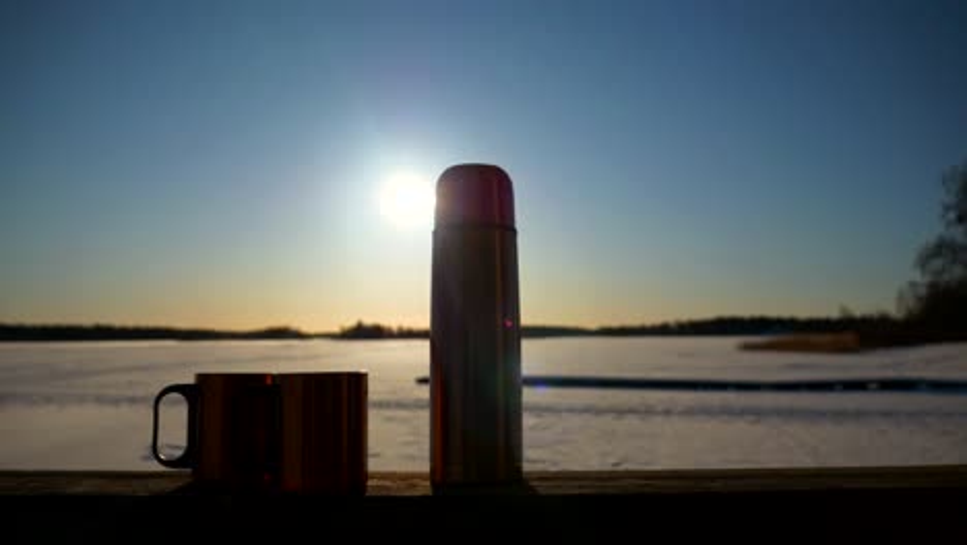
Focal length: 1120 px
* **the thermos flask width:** 7 cm.
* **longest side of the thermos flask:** 25 cm.
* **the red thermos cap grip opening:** 6 cm.
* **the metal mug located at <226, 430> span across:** 9 cm.
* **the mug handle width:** 3 cm.
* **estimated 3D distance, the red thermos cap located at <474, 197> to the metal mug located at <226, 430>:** 26 cm.
